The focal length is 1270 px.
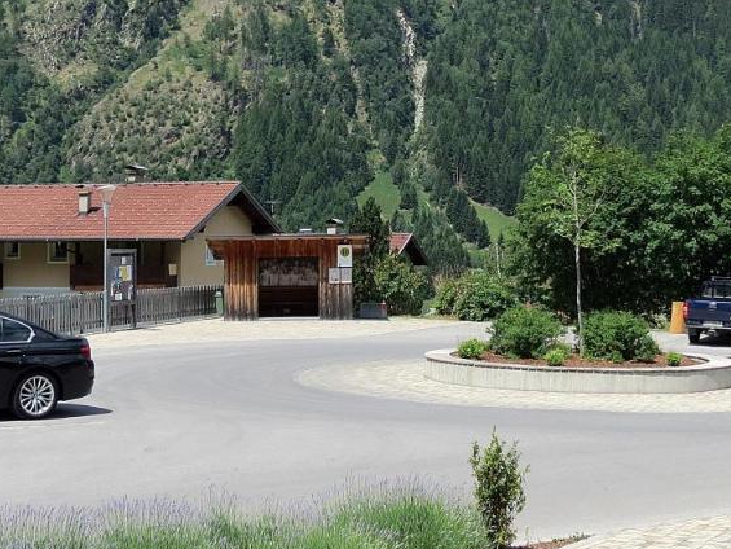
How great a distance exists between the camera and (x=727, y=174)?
33.1m

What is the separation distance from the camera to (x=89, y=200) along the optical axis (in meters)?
56.9

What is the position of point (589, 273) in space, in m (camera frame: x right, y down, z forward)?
(6.13, -0.02, 34.58)

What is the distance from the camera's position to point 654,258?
3386 centimetres

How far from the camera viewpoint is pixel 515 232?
114ft

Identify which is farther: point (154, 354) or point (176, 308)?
point (176, 308)

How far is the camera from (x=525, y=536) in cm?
961

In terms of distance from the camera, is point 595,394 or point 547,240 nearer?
point 595,394

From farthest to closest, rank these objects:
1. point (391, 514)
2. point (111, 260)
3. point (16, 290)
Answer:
point (16, 290) → point (111, 260) → point (391, 514)

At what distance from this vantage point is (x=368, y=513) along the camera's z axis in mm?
8209

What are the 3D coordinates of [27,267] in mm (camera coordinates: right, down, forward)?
(-15304, -359, 58438)

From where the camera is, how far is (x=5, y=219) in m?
59.1

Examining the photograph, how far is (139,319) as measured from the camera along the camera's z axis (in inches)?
1675

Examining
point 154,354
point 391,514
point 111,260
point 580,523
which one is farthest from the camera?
point 111,260

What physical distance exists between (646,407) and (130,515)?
1244 centimetres

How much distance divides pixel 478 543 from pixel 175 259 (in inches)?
1845

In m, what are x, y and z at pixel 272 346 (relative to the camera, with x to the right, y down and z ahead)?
(-2.40, 1.85, 33.30)

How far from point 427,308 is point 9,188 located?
21565 mm

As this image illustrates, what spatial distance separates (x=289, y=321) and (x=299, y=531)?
37.8 meters

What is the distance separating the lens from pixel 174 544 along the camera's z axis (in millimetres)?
7204

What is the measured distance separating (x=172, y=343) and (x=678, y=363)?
15.9 metres

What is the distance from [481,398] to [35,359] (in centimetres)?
709

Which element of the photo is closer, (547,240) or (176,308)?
(547,240)
